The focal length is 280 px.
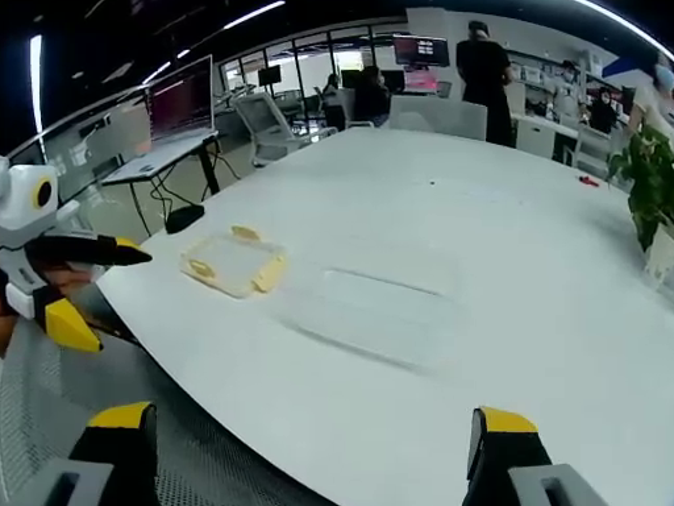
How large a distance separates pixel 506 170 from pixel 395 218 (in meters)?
0.444

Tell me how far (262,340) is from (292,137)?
1373 millimetres

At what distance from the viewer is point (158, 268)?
427mm

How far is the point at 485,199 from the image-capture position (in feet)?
1.657

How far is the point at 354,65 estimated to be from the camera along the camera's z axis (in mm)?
3937

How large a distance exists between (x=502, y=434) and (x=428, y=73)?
306.5cm

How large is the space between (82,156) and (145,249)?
5.268 m

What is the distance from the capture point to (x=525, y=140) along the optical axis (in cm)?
184.0

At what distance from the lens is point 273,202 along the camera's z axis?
0.580 metres

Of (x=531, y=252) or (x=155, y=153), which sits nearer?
(x=531, y=252)

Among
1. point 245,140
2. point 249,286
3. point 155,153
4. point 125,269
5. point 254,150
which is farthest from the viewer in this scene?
point 245,140

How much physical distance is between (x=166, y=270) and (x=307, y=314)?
28.4cm

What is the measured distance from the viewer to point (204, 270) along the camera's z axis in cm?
36.2

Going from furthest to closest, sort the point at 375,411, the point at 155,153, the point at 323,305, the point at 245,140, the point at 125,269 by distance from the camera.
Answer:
the point at 245,140 → the point at 155,153 → the point at 125,269 → the point at 323,305 → the point at 375,411

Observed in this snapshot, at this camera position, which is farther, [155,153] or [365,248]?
[155,153]

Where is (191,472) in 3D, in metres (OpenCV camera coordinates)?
(-0.122, 0.189, 0.159)

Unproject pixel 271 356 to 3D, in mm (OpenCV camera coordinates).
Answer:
(-66, 107, 267)

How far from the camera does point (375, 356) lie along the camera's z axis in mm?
258

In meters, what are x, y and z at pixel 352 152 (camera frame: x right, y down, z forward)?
(0.052, -0.315, 0.830)

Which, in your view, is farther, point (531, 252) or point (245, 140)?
point (245, 140)

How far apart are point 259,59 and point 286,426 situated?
19.162 feet

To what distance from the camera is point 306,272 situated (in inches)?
14.76

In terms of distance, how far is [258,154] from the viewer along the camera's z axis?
64.98 inches
